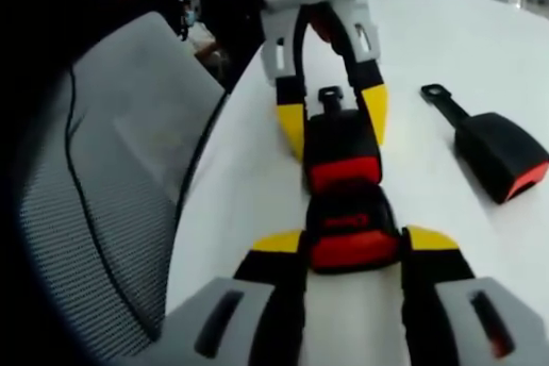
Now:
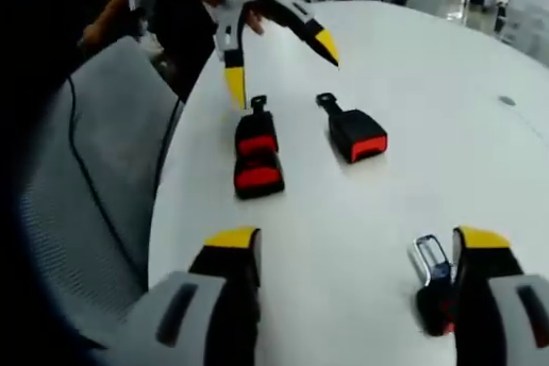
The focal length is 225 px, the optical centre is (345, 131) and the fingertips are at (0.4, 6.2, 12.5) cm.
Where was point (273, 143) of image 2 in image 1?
[376, 169]
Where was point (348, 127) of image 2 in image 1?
[494, 145]
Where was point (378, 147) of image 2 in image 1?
[538, 176]
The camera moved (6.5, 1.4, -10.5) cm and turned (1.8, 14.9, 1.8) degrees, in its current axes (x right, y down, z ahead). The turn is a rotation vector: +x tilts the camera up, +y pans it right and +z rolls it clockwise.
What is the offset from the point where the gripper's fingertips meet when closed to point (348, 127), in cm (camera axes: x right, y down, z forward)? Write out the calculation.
Same point in image 1: (494, 145)
Lens distortion: too large to triangulate
Estimated depth ~ 25.4 cm
Right of the camera = (x - centre x) * depth / focal length = (348 - 345) * 25.4 / 225 = 0.3 cm
Down from the camera = (y - centre y) * depth / focal length = (127 - 131) * 25.4 / 225 = -0.5 cm
Offset = (right, down, depth) - fingertips = (0.3, -0.5, 25.4) - (0.4, 6.2, 12.5) = (-0.1, -6.7, 12.9) cm
Between the fingers? no
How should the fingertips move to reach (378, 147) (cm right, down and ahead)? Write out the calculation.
Same point in image 1: (538, 176)
Lens distortion: too large to triangulate
Estimated depth ~ 24.6 cm
Right of the camera = (x - centre x) * depth / focal length = (378 - 345) * 24.6 / 225 = 3.6 cm
Down from the camera = (y - centre y) * depth / focal length = (147 - 131) * 24.6 / 225 = 1.7 cm
Offset = (right, down, depth) - fingertips = (3.6, 1.7, 24.6) - (0.4, 6.2, 12.5) = (3.2, -4.5, 12.1) cm
Between the fingers? no
